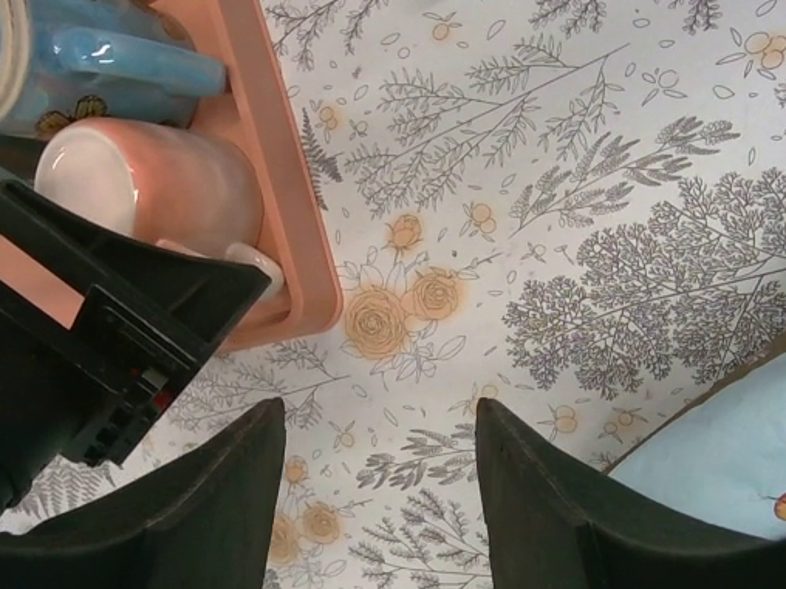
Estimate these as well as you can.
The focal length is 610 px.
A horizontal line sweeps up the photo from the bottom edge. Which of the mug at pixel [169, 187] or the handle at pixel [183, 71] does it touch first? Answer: the mug
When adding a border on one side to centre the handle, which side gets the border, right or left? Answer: left
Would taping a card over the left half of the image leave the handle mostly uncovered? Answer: no
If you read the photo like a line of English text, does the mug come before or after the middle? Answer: before
